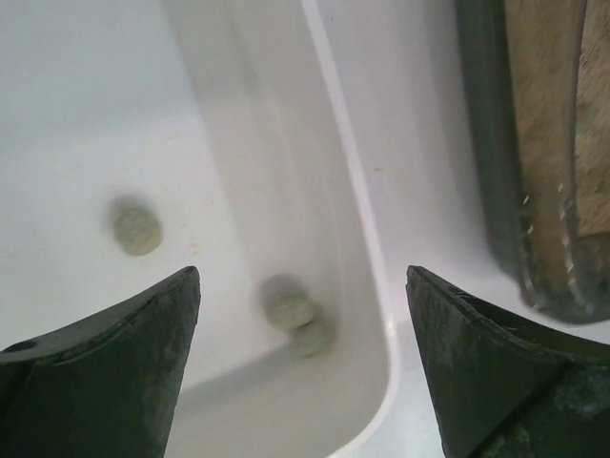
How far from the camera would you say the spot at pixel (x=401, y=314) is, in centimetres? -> About 31.9 cm.
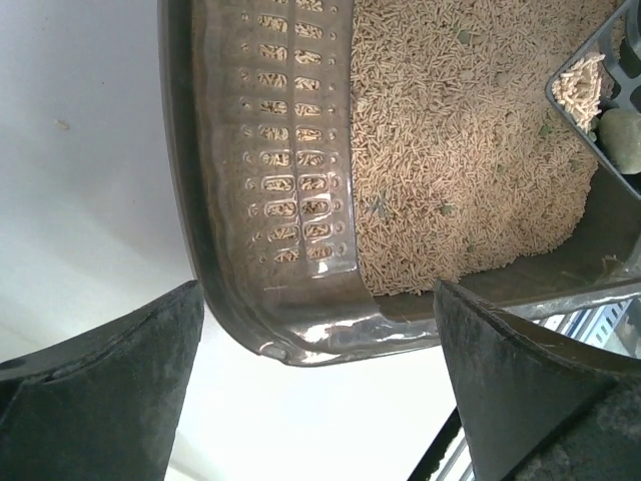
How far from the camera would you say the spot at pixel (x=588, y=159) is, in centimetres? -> About 32.3 cm.
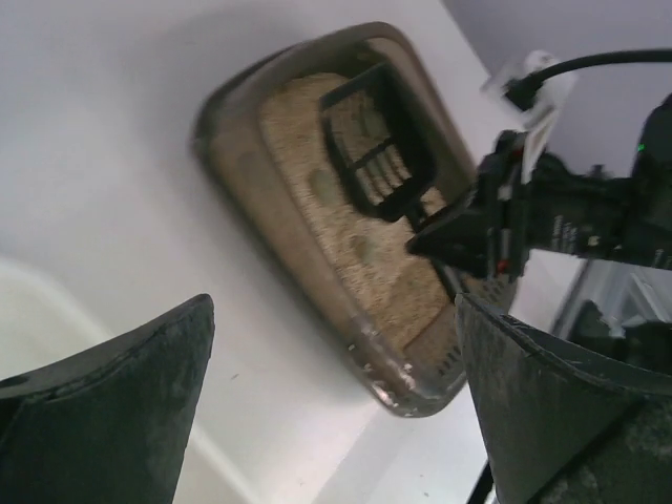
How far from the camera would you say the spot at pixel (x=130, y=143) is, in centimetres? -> About 34.8 cm.
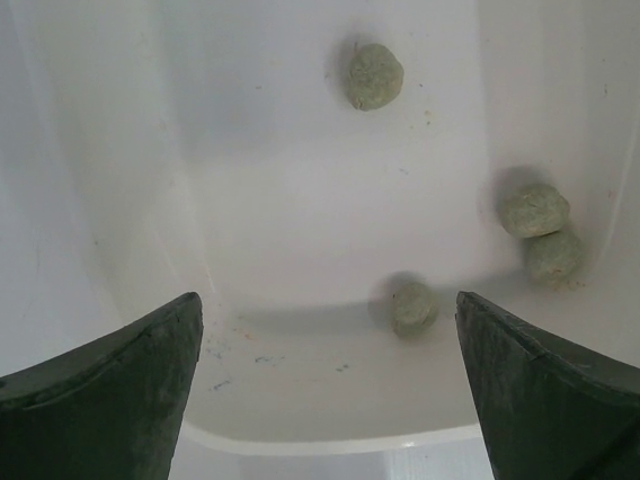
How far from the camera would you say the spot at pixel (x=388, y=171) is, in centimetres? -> About 25.5 cm.
